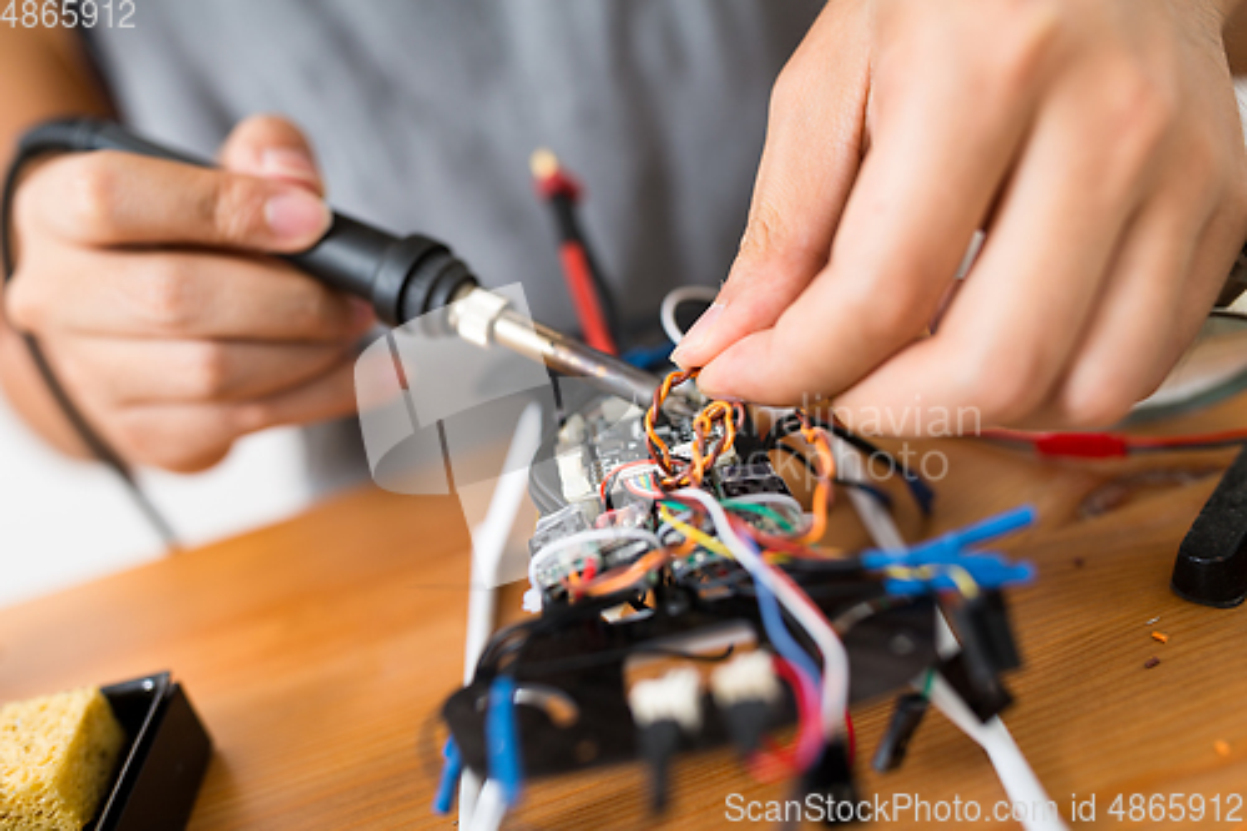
Figure out whether the silver metal rod or the blue zip tie at pixel (951, 542) is nearer the camera.

The blue zip tie is closer to the camera.

Please tell me the depth of the blue wire at pixel (781, 627) as seen from the camera. Answer in centimetres.

17.9 cm.

